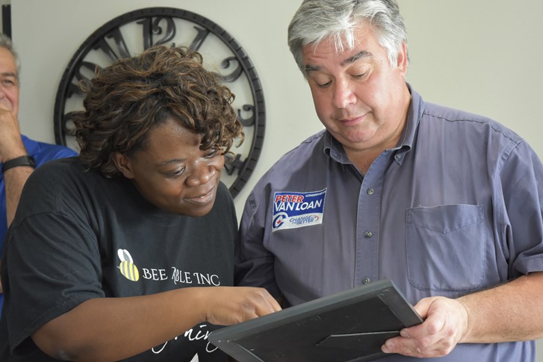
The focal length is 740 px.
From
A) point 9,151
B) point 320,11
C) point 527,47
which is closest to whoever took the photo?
point 320,11

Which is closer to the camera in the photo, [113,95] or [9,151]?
[113,95]

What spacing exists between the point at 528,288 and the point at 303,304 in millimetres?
519

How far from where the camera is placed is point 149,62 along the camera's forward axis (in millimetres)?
1495

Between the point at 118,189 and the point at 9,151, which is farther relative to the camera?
the point at 9,151

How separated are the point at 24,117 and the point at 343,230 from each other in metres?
2.08

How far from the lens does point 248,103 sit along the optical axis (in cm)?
292

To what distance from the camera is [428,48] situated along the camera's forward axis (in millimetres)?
2935

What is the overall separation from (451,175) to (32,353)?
92cm

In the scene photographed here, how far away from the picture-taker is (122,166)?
151 cm

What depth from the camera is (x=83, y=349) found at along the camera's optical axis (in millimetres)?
1316

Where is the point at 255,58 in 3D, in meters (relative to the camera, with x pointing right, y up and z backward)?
(-0.06, 0.48, -2.90)

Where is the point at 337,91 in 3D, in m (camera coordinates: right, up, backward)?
(0.14, 0.19, -1.57)

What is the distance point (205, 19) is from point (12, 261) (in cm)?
177

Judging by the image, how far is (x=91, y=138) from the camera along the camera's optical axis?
1484 mm

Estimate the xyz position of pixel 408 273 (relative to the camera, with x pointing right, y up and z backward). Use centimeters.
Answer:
(28, -19, -151)

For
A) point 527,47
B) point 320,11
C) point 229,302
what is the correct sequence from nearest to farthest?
1. point 229,302
2. point 320,11
3. point 527,47

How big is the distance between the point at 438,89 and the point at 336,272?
60.3 inches

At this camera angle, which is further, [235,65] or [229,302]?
[235,65]

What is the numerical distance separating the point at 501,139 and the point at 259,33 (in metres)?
1.54

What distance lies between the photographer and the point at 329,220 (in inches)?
64.7

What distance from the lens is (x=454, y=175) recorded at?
1553 mm

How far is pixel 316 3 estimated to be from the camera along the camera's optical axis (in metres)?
1.59
